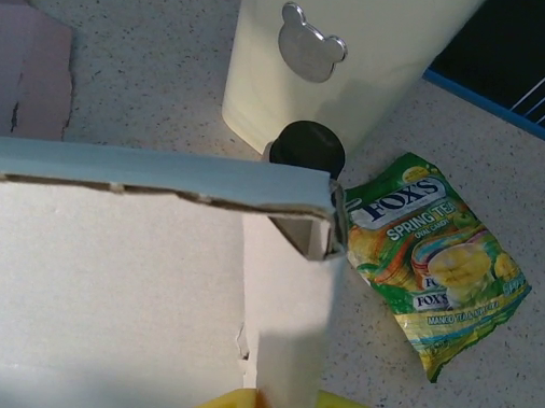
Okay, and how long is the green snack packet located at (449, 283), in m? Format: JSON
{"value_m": 0.155}
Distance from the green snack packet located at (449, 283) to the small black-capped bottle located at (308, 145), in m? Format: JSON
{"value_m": 0.157}
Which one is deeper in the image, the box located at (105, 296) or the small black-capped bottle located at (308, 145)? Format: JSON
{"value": "small black-capped bottle"}
